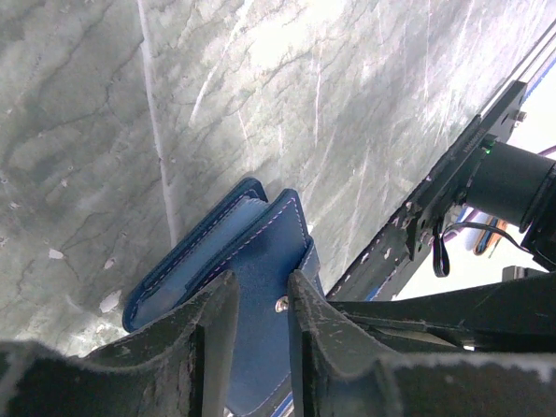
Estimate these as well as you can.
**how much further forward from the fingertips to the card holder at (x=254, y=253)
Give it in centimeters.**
0.8

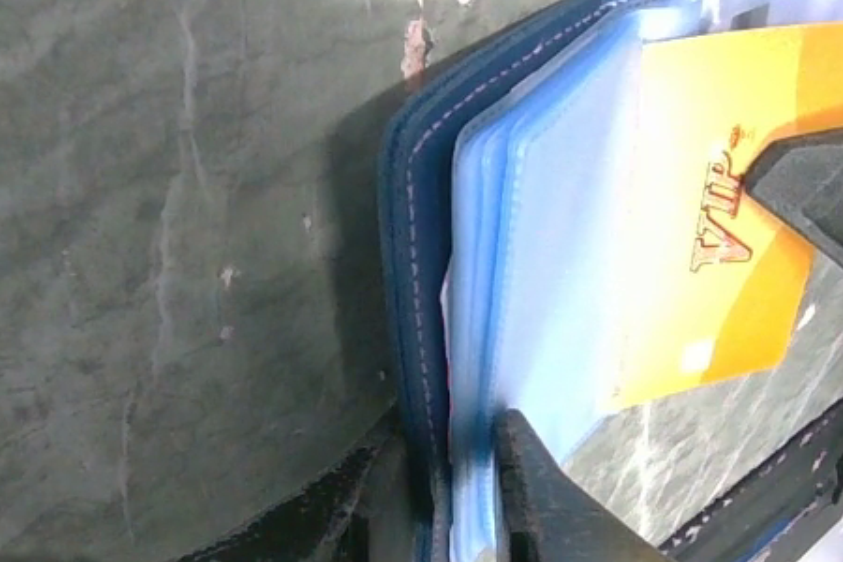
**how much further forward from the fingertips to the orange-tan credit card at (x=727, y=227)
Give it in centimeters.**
4.3

